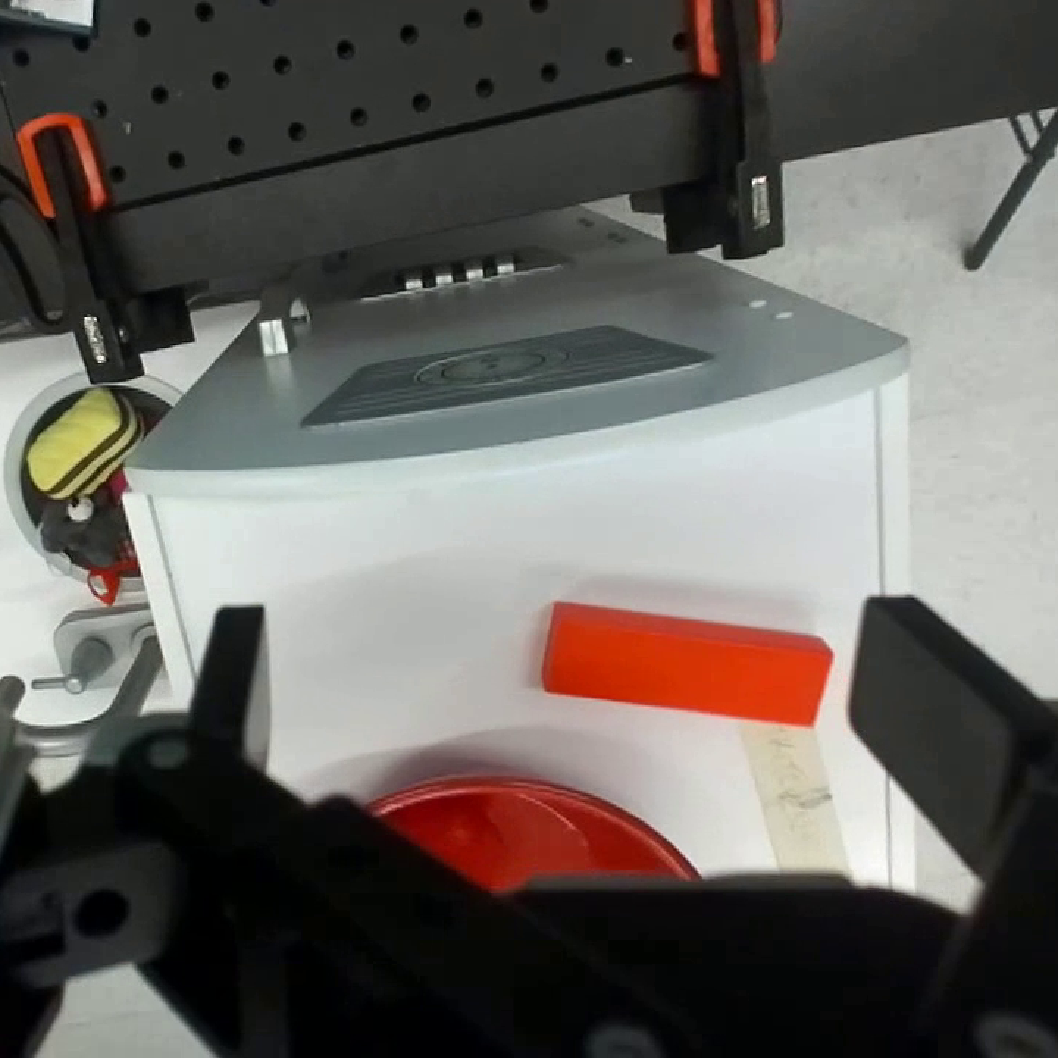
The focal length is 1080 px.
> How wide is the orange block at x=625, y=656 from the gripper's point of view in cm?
3.1 cm
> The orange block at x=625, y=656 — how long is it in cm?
9.3 cm
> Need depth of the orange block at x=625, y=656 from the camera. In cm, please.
36.5 cm
